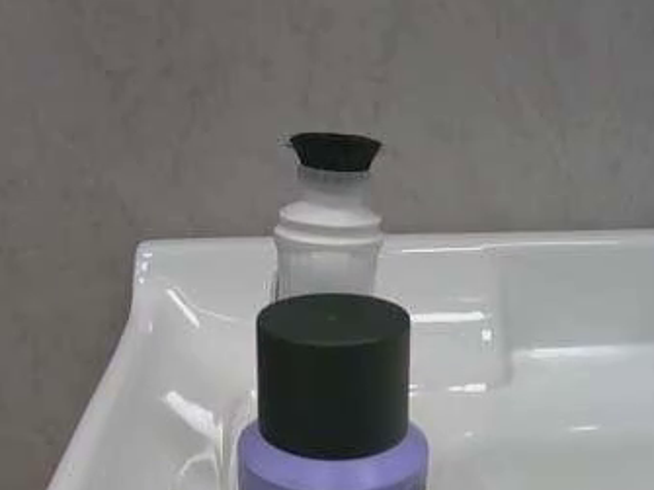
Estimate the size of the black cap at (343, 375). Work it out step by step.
Actual size ≈ 3.3 cm
Edges: (258, 375), (407, 375)
Size in the image = 407 - 258 = 149 px
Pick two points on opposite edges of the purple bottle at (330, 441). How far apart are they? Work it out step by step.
Actual size ≈ 4.4 cm
Edges: (239, 441), (426, 441)
Size in the image = 426 - 239 = 187 px
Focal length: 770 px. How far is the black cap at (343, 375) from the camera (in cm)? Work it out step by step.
Distance from the camera = focal length * actual size / size in the image = 770 * 3.3 / 149 = 17.1 cm
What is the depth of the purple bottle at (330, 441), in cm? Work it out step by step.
Distance from the camera = focal length * actual size / size in the image = 770 * 4.4 / 187 = 18.1 cm
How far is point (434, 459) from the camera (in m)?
0.371
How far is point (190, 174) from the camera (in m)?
0.458
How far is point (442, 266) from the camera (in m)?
0.457
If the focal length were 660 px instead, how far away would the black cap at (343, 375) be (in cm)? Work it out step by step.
Distance from the camera = focal length * actual size / size in the image = 660 * 3.3 / 149 = 14.6 cm
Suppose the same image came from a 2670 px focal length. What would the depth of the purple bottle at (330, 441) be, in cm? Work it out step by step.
Distance from the camera = focal length * actual size / size in the image = 2670 * 4.4 / 187 = 62.8 cm
